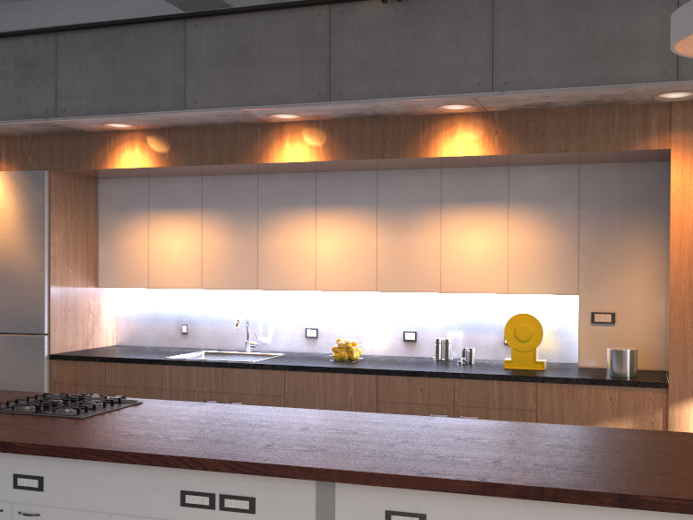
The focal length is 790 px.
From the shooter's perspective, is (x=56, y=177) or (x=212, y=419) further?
(x=56, y=177)

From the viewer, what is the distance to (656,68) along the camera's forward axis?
13.8ft

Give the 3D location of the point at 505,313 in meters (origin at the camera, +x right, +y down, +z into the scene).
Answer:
(1.16, 0.39, 5.74)

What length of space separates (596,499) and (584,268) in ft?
9.50

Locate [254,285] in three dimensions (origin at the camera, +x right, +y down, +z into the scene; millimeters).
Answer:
(-710, 199, 6202)

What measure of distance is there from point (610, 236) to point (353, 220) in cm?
186

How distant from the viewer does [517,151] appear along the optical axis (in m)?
4.95

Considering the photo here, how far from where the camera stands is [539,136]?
4.90 m

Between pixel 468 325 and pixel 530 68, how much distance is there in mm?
2105

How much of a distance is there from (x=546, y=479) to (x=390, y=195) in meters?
3.30

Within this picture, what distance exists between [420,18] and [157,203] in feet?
9.36

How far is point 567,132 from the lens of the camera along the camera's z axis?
191 inches

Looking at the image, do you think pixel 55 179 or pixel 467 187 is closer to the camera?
pixel 467 187

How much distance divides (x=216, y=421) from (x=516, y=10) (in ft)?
9.12

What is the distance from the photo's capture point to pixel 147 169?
19.9ft

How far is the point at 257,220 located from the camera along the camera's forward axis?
6.20 metres

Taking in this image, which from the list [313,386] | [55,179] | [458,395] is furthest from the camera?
[55,179]

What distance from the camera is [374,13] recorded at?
4.78 metres

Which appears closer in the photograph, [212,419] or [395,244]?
[212,419]

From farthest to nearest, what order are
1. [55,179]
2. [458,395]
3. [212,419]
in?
[55,179] > [458,395] > [212,419]

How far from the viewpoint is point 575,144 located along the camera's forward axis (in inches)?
190

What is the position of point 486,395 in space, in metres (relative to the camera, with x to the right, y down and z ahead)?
(0.89, 0.87, 5.00)

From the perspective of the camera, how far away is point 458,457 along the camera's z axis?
3125 mm
